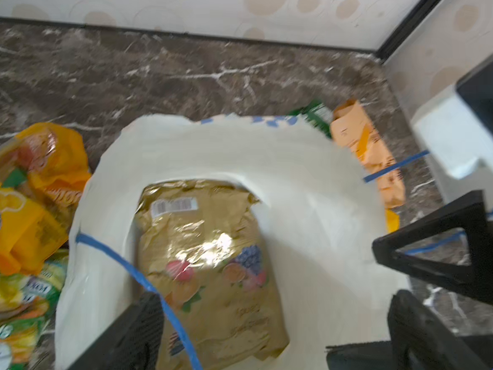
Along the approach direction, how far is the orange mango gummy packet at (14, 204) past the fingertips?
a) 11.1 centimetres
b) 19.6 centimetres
b
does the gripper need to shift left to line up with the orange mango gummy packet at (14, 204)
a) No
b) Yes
b
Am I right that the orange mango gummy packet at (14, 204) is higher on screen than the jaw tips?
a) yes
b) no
a
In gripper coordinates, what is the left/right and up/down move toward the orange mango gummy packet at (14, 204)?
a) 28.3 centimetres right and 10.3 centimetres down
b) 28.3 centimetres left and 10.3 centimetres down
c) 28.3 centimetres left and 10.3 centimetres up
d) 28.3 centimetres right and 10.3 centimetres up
b
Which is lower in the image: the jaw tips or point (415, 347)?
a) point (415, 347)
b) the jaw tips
a
